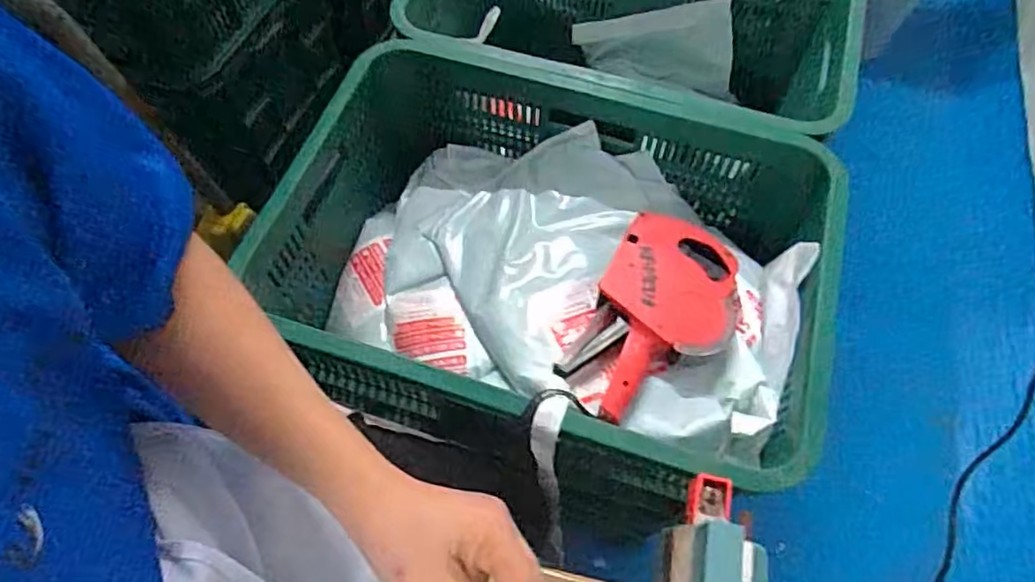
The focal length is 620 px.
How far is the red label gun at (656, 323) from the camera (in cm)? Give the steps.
Edge pixels: (706, 230), (606, 421)
Real size ~ 21.5 cm
Size in the image = sqrt((706 - 606)**2 + (421 - 230)**2) = 216 px
Depth = focal length * real size / size in the image = 620 * 21.5 / 216 = 61.7 cm
